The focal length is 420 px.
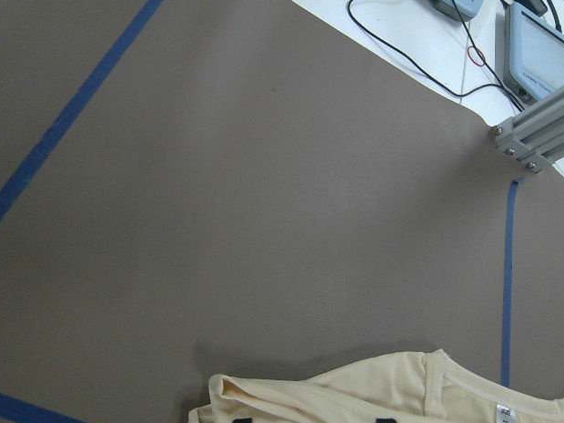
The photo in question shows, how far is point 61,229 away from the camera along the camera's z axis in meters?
0.26

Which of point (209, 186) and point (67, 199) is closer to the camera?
point (67, 199)

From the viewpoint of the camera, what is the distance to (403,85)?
448mm

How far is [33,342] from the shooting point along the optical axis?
9.11 inches

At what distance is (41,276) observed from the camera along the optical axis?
9.65 inches

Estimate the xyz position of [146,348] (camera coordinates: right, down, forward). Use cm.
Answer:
(-8.1, 8.2, 25.3)

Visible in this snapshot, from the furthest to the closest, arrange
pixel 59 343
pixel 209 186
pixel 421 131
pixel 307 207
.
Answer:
pixel 421 131, pixel 307 207, pixel 209 186, pixel 59 343

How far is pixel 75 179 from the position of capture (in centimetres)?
27.3

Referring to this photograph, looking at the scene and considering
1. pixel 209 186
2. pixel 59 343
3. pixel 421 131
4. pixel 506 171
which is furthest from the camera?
pixel 506 171

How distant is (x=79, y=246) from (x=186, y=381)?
0.345ft

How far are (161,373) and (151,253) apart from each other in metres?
0.07

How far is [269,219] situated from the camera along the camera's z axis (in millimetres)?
321

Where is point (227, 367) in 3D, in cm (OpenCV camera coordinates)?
(-3.4, 10.0, 26.9)

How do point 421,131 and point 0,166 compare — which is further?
point 421,131

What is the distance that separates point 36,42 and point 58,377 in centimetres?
22.5

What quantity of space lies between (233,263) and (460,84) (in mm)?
557

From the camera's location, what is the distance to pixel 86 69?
1.000ft

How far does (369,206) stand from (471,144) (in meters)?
0.17

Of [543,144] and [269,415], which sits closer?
[269,415]

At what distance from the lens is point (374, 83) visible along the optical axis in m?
0.43

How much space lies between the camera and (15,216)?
0.25 metres

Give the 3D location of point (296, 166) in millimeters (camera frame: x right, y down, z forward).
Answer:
(12, -38, 350)

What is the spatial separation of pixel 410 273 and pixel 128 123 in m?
0.25
